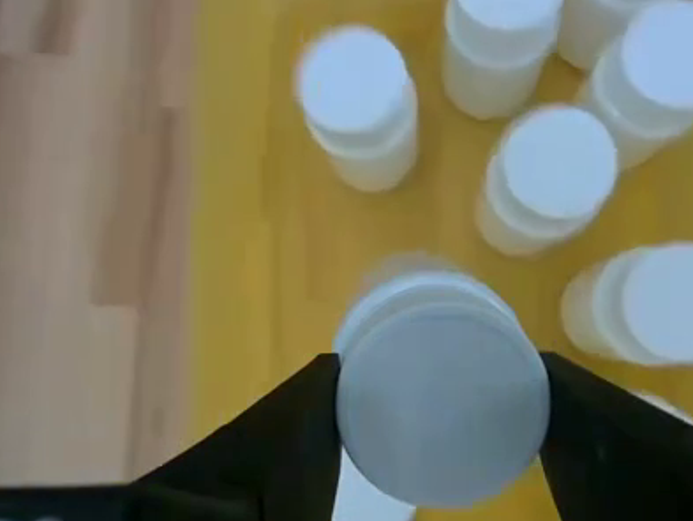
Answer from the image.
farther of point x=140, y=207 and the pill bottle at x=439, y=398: point x=140, y=207
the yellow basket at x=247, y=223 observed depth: 259 mm
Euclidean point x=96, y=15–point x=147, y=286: 134 mm
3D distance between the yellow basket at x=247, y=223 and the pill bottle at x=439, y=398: 182 mm
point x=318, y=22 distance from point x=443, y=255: 122 mm
